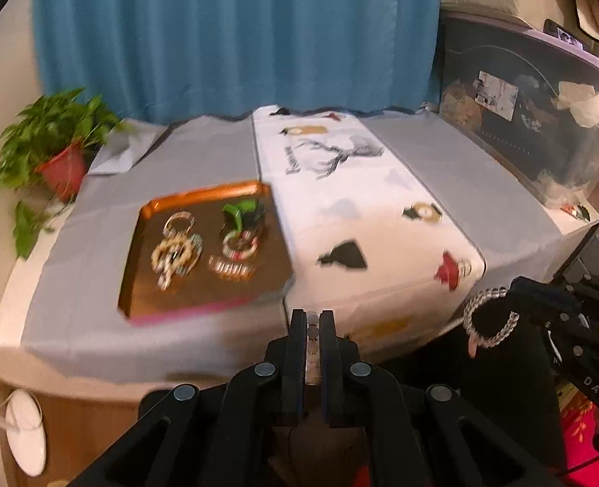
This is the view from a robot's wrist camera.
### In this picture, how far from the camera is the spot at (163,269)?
13.2 in

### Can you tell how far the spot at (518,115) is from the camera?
17.6 in

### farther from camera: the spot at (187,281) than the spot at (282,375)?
yes

